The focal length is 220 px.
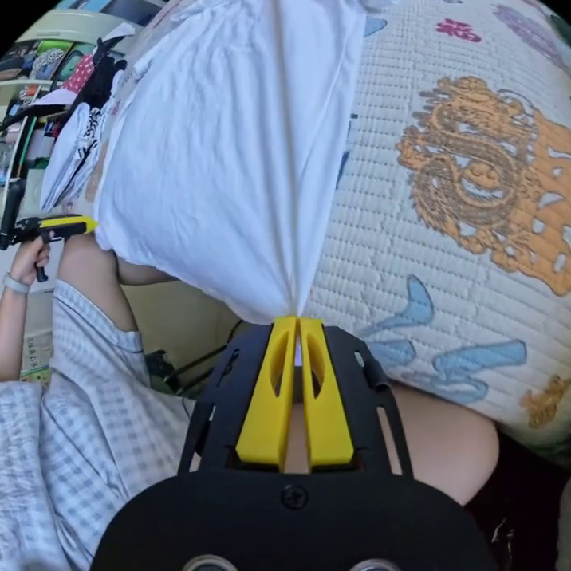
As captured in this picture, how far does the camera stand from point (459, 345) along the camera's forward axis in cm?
11.5

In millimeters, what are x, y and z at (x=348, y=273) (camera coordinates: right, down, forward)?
(44, -9, 152)

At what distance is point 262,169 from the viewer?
180mm

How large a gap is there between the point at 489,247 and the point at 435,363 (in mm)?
84

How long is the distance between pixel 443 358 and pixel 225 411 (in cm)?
13.9

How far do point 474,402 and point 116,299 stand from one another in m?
0.498

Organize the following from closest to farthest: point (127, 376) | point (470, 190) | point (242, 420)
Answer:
point (242, 420), point (470, 190), point (127, 376)

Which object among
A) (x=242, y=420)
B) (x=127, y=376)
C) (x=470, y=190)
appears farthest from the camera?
(x=127, y=376)

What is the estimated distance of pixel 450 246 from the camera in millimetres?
118

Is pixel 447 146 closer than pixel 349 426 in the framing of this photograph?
No

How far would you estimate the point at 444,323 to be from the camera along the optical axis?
0.394 ft

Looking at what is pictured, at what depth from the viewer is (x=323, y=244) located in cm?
16.2

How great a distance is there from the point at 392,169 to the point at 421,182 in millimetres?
21

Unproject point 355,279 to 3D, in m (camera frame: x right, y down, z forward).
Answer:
(0.048, -0.005, 0.150)

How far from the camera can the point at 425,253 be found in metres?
0.126

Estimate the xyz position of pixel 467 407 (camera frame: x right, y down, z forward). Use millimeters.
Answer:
(138, 85, 117)

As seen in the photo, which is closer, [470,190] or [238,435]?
[238,435]

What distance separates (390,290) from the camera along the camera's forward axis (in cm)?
13.8

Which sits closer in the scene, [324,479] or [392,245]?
[324,479]

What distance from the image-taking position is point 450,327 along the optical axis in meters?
0.118

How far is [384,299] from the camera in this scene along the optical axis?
5.51 inches

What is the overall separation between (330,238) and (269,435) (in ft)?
0.434
